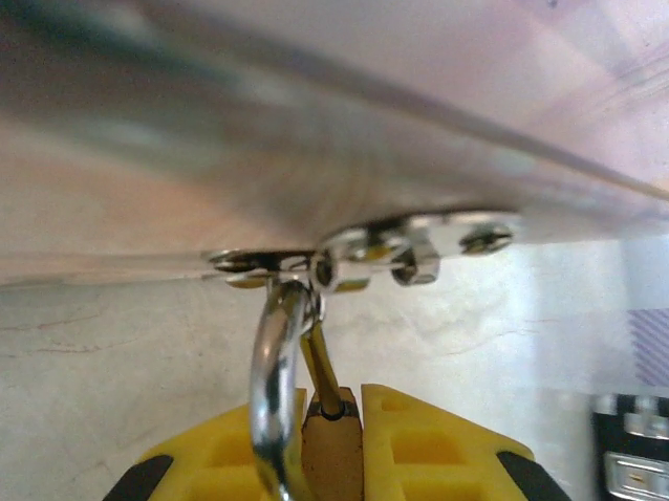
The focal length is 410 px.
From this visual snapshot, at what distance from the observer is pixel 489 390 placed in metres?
0.205

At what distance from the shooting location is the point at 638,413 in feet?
0.913

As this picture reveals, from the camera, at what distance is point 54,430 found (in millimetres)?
80

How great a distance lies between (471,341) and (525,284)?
3.21 inches

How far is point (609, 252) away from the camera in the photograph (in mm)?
429

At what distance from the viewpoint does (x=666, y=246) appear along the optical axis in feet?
1.622

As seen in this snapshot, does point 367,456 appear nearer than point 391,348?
Yes

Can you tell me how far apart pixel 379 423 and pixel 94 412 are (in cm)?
6.0

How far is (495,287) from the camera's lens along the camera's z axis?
0.227 meters

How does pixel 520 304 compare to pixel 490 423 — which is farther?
pixel 520 304

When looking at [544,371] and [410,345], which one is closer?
[410,345]

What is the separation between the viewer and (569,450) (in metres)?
0.269

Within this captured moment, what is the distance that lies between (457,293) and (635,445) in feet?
0.639

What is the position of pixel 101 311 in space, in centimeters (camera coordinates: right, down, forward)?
(-5.1, 1.4, 8.9)

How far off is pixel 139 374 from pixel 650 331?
1.895ft

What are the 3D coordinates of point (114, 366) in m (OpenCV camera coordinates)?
(-0.049, 0.026, 0.089)

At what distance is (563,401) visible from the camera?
0.896 ft
